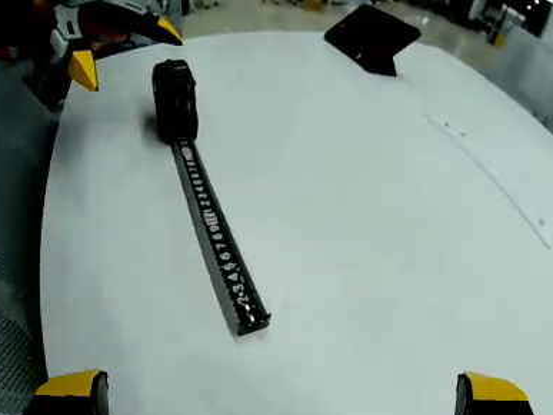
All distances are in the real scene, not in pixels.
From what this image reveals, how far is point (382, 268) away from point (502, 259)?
0.561 ft

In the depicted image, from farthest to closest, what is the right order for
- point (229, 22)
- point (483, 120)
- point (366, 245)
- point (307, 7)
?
point (307, 7) → point (229, 22) → point (483, 120) → point (366, 245)

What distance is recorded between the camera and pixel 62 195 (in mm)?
274

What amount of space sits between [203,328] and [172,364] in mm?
36

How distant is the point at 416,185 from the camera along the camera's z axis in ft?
1.102

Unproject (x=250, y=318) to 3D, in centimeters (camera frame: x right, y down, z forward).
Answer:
(-1.8, 7.8, 20.2)

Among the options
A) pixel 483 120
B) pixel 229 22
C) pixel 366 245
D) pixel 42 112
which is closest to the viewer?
pixel 366 245

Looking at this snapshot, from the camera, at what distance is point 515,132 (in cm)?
51.8

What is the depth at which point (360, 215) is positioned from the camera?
0.966 feet

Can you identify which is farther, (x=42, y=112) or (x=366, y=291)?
(x=42, y=112)

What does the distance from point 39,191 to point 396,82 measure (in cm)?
62.8

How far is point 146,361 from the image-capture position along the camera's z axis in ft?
0.599

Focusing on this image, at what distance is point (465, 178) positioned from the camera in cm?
36.3

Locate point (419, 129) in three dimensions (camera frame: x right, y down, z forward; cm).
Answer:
(22.1, -12.4, 42.4)

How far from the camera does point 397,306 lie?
233 millimetres

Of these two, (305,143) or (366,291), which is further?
(305,143)

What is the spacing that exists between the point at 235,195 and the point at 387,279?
0.164 metres

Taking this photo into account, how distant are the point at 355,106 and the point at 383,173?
149mm

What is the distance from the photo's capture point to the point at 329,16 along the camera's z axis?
332.8cm

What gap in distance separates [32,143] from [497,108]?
95.6cm

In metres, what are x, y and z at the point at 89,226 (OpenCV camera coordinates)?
(-0.180, 0.016, 0.252)

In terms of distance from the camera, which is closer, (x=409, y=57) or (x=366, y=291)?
(x=366, y=291)

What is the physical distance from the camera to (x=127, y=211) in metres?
0.268
